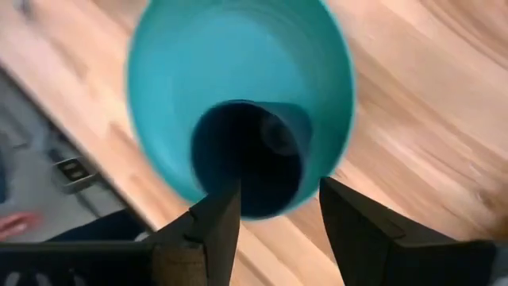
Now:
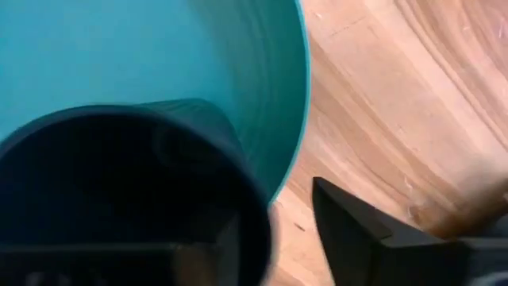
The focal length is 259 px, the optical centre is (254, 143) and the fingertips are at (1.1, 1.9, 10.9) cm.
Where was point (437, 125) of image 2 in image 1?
[496, 111]
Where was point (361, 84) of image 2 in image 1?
[412, 82]
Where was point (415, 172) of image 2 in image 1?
[478, 157]
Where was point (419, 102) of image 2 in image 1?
[472, 91]
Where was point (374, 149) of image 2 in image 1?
[432, 136]
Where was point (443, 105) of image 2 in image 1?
[499, 92]
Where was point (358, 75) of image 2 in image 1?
[408, 76]
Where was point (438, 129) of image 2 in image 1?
[498, 114]
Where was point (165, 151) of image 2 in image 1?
[268, 137]
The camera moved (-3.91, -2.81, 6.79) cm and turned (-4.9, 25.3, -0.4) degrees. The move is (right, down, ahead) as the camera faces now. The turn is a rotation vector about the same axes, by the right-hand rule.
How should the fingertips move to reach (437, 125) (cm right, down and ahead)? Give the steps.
In image 1: (496, 111)
Lens distortion: small
Corrected for the turn = (496, 111) rotated by (4.9, -25.3, 0.4) degrees = (339, 99)
Shift in x = 339 - 437 = -98 px
Pixels from centre = 339 - 254 = 85 px
Depth = (focal length * move right - pixels from centre * move ahead) / shift = (259 * (-3.91) - 85 * 6.79) / (-98) = (-1012.69 - 577.15) / (-98) = -1589.84 / (-98) = 16.2 cm
Right of the camera ~ 11.6 cm
Down from the camera ~ -1.2 cm
From the fingertips = (right, down, depth) - fingertips = (11.6, -1.2, 16.2) - (1.1, 1.9, 10.9) = (10.5, -3.1, 5.3) cm
Is that point where the fingertips would close? no
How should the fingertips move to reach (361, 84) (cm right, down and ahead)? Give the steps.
In image 1: (412, 82)
Lens distortion: small
Corrected for the turn = (412, 82) rotated by (4.9, -25.3, 0.4) degrees = (284, 69)
Shift in x = 284 - 361 = -77 px
Pixels from centre = 284 - 254 = 30 px
Depth = (focal length * move right - pixels from centre * move ahead) / shift = (259 * (-3.91) - 30 * 6.79) / (-77) = (-1012.69 - 203.7) / (-77) = -1216.39 / (-77) = 15.8 cm
Right of the camera = (x - centre x) * depth / focal length = (361 - 254) * 15.8 / 259 = 6.5 cm
Down from the camera = (y - centre y) * depth / focal length = (84 - 143) * 15.8 / 259 = -3.6 cm
From the fingertips = (right, down, depth) - fingertips = (6.5, -3.6, 15.8) - (1.1, 1.9, 10.9) = (5.4, -5.5, 4.9) cm
Is that point where the fingertips would close? no
